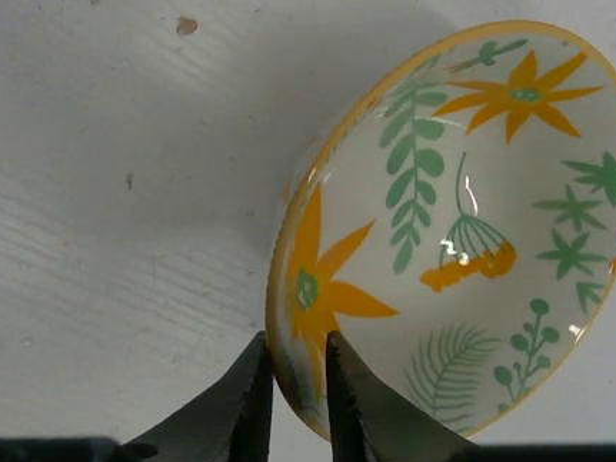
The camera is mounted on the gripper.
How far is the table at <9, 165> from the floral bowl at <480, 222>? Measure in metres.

0.151m

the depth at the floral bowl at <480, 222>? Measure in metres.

0.200m

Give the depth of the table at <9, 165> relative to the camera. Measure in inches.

6.1in

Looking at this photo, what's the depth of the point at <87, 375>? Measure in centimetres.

18.4cm

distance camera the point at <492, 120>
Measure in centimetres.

18.6cm

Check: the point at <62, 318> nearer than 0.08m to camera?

no

